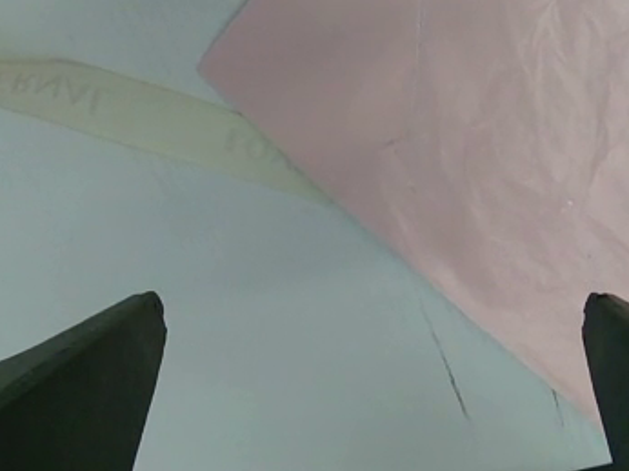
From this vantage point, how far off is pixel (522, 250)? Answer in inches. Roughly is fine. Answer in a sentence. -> The distance from the camera to pixel (522, 250) is 11 in.
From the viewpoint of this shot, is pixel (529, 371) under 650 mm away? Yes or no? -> Yes.
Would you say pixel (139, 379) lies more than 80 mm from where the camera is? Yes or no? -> Yes.
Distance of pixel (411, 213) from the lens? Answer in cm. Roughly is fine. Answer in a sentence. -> Looking through the camera, pixel (411, 213) is about 27 cm away.
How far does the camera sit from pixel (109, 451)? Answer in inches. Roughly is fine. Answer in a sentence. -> From where the picture was taken, pixel (109, 451) is about 5 in away.
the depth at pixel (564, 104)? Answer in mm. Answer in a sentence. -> The range from the camera to pixel (564, 104) is 244 mm.
